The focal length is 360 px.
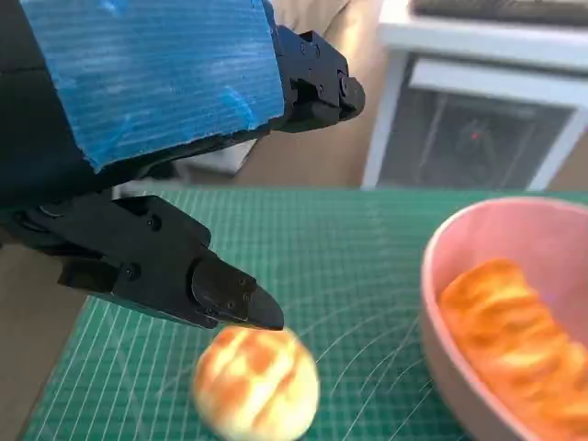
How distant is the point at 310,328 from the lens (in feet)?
0.935

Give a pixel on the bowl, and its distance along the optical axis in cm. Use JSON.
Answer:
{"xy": [450, 349], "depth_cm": 16.8}

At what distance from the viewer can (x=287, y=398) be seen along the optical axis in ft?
0.672

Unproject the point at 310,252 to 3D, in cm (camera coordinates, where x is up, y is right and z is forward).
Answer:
(-2.8, 1.6, 34.6)

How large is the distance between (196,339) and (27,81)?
0.826 feet

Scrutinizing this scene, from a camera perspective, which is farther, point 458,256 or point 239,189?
point 239,189

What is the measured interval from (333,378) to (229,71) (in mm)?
239

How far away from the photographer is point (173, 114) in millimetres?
60

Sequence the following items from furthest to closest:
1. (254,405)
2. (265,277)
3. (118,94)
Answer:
(265,277), (254,405), (118,94)

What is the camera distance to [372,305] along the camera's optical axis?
0.305 meters

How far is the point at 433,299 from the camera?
0.618ft

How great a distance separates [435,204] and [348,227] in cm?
11.4

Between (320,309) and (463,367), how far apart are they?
0.485 ft

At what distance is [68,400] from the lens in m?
0.235

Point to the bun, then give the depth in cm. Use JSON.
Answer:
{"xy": [258, 387], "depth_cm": 20.3}

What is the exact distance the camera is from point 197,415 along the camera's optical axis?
232mm

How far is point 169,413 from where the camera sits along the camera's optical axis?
23.2 cm

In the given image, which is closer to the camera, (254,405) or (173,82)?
(173,82)

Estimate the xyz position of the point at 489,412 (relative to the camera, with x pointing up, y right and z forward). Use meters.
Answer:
(-0.082, 0.085, 0.154)
